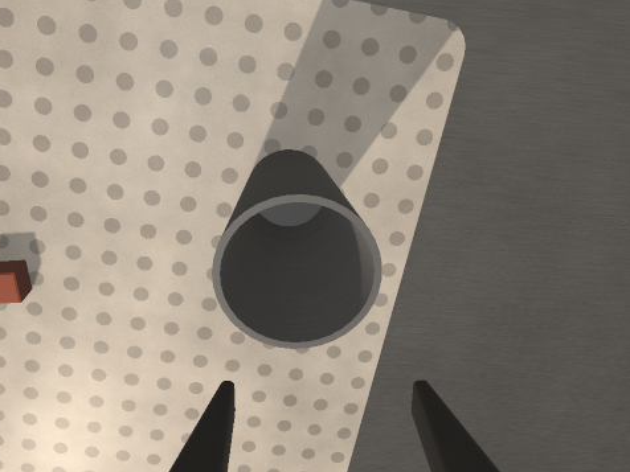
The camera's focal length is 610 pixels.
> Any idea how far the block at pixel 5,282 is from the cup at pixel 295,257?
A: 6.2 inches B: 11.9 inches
A: 6.2 inches
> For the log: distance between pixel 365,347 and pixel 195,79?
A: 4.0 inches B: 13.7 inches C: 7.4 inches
C: 7.4 inches
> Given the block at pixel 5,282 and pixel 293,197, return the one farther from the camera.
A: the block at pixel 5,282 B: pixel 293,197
A: the block at pixel 5,282
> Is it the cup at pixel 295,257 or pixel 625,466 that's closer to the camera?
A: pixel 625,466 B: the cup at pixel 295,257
B: the cup at pixel 295,257
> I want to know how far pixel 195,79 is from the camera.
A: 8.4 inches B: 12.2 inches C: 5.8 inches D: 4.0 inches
B: 12.2 inches
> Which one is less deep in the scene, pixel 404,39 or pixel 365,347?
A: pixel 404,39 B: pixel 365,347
A: pixel 404,39
